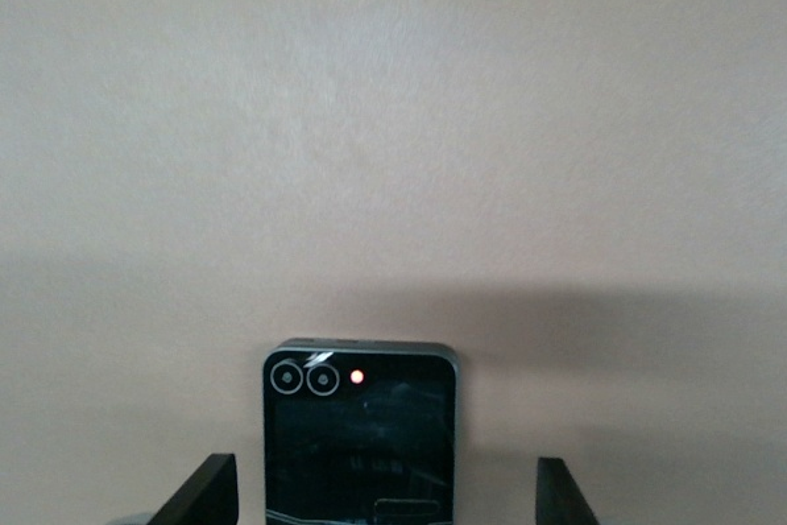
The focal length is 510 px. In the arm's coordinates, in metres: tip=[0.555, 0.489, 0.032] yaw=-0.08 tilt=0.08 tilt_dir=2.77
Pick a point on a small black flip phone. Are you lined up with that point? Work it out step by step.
Small black flip phone: pixel (360, 451)
Spot straight below the gripper: (399, 442)
Gap right in the image ≈ -0.015 m
Gap up in the image ≈ -0.004 m
Image right, in the arm's axes = (cos(yaw), sin(yaw)) = (cos(-0.08), sin(-0.08)) = (0.997, -0.080)
Image up, in the arm's axes = (-sin(yaw), cos(yaw)) = (0.080, 0.997)
Move = gap right × image right + gap up × image up = -0.015 × (0.997, -0.080) + (-0.004) × (0.080, 0.997) = (-0.015, -0.003) m
New position = tip + move = (0.555, 0.489) + (-0.015, -0.003) = (0.540, 0.486) m
Length of the move = √((-0.015)² + (-0.003)²) = 0.015 m
Lined up (within 0.02 m)? 0.015 < 0.02, so yes
